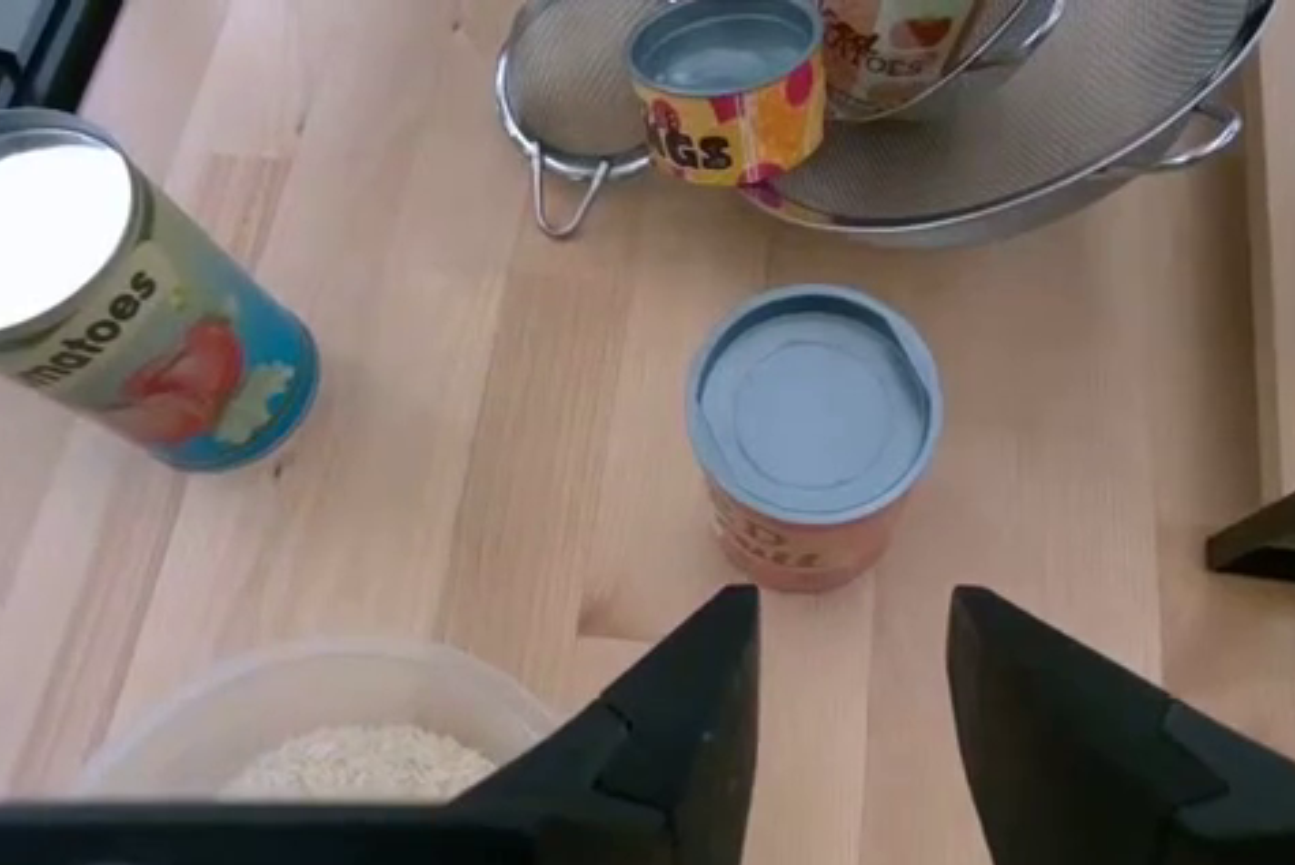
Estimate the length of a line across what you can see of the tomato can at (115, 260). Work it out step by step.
Physical size ~ 6.3 cm
Endpoints: (49, 396), (152, 186)
Size in the image = sqrt((152 - 49)**2 + (396 - 186)**2) = 234 px
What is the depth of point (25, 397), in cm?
30.9
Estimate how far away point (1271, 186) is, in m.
0.288
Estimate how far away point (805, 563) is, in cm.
24.8
